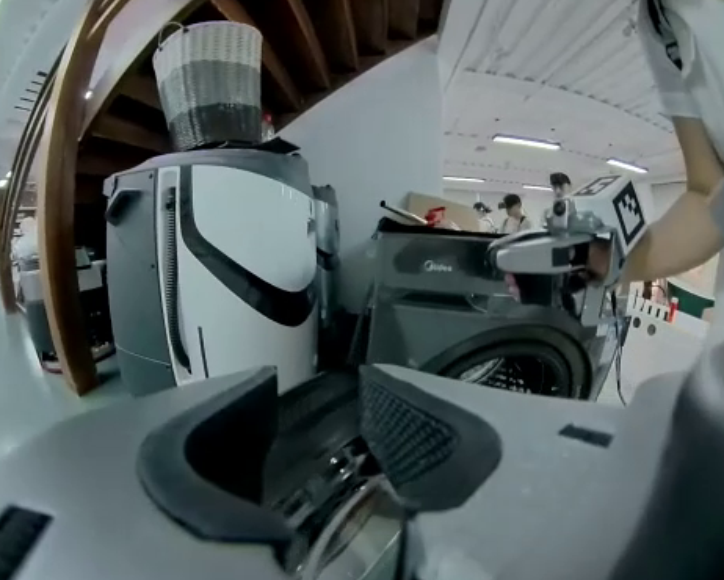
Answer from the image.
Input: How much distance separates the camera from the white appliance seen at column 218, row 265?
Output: 50.9 cm
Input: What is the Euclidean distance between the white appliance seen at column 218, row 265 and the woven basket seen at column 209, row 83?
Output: 57.4 cm
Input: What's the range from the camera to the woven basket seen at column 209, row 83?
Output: 45.0 cm
